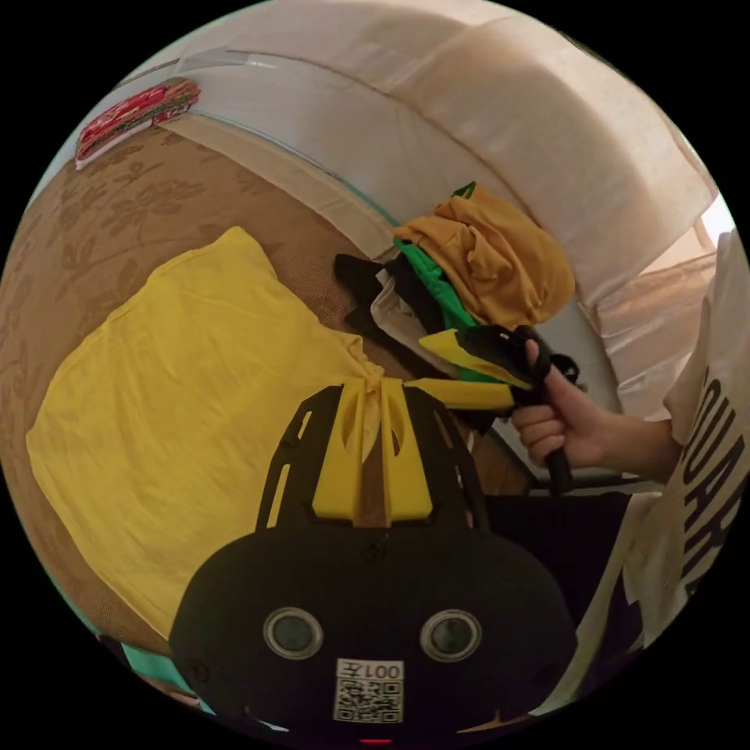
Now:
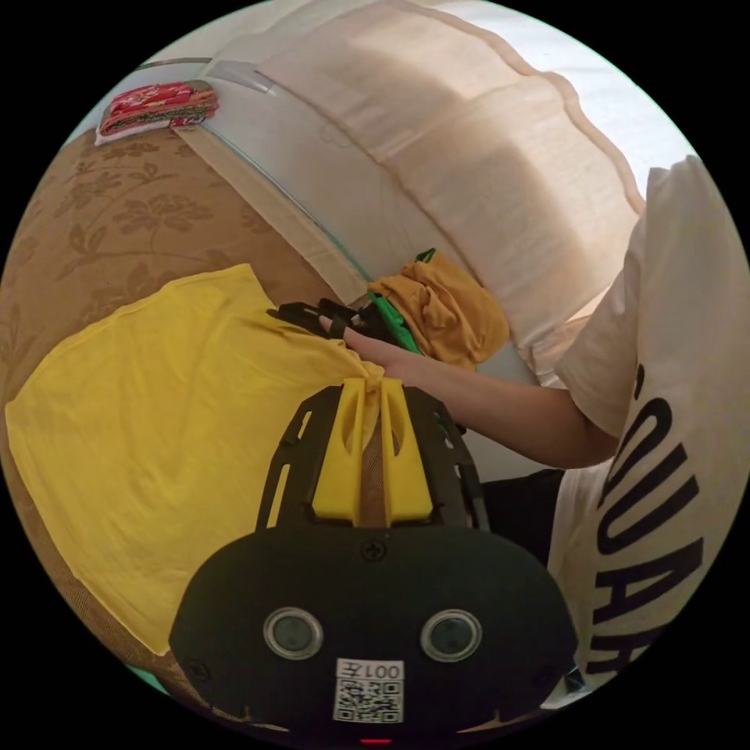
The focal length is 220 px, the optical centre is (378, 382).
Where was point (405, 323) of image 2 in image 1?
[445, 274]
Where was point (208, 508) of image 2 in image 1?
[215, 512]
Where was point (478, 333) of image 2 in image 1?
[539, 286]
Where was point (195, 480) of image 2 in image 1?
[199, 483]
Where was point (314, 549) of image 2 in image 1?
on the gripper
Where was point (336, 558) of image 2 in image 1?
on the gripper
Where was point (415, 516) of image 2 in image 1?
on the gripper
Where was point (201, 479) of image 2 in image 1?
[205, 482]
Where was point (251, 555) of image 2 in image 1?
on the gripper
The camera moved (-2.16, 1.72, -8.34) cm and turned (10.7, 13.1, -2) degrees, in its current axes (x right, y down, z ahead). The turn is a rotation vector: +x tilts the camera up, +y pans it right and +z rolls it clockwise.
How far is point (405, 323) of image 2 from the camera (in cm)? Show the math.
In image 1: (445, 274)
Lens distortion: too large to triangulate
Estimated depth: about 41.4 cm
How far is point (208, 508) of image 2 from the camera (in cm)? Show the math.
In image 1: (215, 512)
Lens distortion: too large to triangulate
Estimated depth: about 18.9 cm
